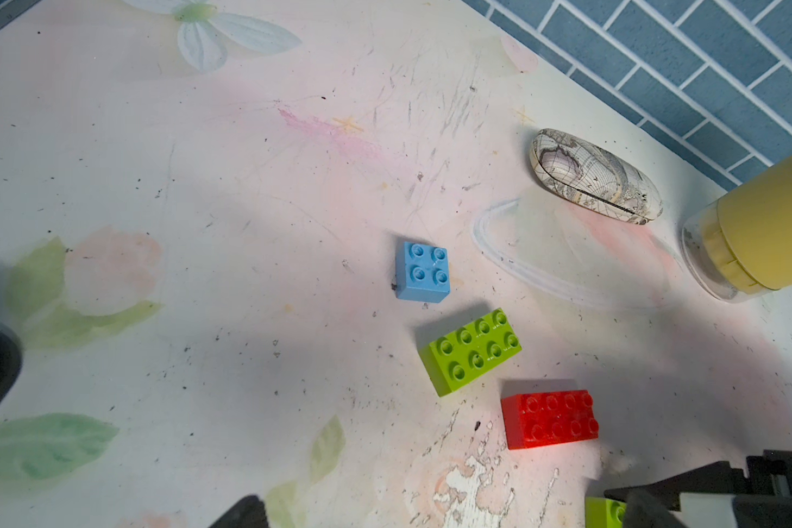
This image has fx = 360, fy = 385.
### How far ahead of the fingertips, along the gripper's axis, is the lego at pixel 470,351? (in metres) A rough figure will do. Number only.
0.13

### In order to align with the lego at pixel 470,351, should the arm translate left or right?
right

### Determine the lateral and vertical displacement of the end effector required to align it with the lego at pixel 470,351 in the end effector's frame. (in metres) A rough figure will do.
right: 0.02, down: 0.05

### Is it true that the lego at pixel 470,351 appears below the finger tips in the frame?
no

